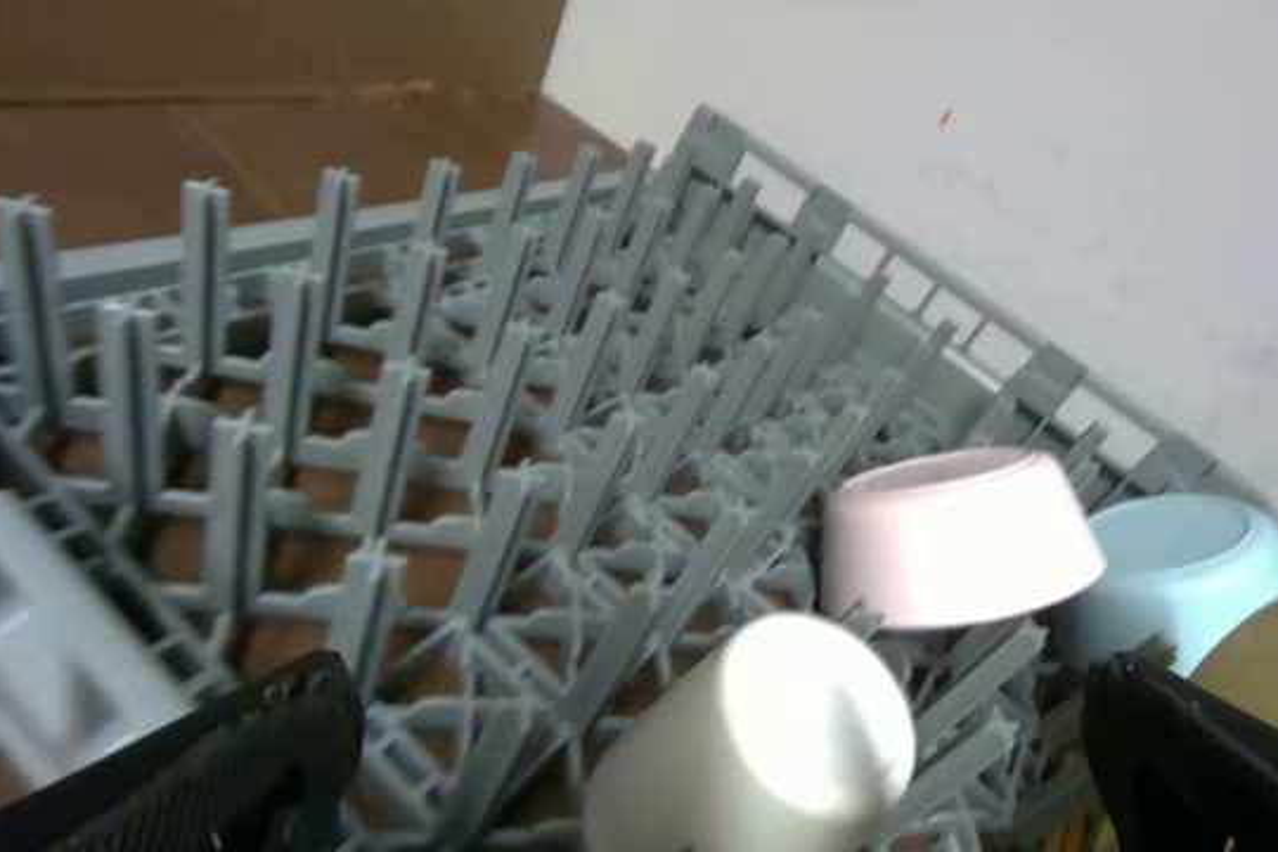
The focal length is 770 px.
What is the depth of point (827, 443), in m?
0.355
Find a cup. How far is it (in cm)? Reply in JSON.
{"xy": [959, 545], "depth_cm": 27.9}
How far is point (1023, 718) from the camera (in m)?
0.355
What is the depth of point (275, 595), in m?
0.252
